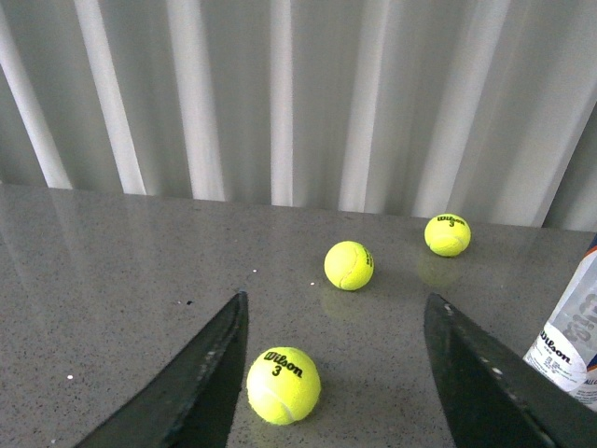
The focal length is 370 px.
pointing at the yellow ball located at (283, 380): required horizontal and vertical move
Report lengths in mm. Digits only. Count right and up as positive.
[-22, -206]

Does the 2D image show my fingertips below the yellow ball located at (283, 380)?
no

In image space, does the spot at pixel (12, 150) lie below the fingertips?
no

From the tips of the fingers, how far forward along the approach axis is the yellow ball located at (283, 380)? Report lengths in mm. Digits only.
137

